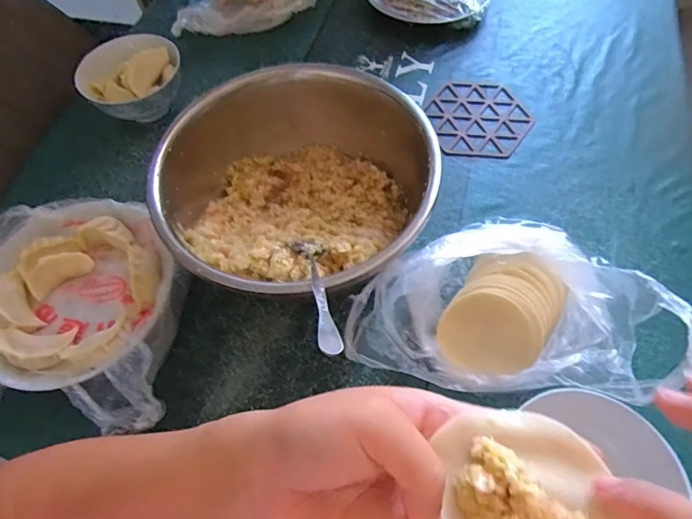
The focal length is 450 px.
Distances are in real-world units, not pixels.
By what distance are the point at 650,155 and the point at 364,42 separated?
401 millimetres

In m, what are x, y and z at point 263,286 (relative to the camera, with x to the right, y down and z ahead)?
(-0.063, 0.021, 0.340)

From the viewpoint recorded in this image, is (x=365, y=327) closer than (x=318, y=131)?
Yes

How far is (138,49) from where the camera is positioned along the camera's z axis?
0.553 m

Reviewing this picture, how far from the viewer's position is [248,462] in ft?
0.646

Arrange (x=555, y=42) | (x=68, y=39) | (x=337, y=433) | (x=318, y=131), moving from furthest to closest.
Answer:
1. (x=68, y=39)
2. (x=555, y=42)
3. (x=318, y=131)
4. (x=337, y=433)

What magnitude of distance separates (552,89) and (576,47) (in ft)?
0.321

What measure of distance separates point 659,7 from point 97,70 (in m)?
0.778

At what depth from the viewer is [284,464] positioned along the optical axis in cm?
18.6

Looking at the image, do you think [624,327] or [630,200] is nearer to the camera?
[624,327]

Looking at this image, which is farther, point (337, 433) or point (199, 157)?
point (199, 157)

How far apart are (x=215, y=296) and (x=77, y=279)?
149mm

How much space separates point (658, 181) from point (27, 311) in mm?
681

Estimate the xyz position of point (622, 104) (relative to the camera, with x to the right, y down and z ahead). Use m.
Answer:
(0.348, -0.195, 0.561)

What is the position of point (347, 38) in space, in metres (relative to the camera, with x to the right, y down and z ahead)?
(0.003, -0.324, 0.651)

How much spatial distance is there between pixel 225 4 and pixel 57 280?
1.590 feet

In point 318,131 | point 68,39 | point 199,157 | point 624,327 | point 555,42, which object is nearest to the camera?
point 624,327

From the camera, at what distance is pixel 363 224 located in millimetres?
460

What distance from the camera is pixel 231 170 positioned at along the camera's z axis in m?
0.500

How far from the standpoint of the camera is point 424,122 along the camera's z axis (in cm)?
40.4

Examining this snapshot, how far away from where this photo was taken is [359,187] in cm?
48.6

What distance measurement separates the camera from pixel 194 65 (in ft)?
2.179

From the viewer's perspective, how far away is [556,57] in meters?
0.610
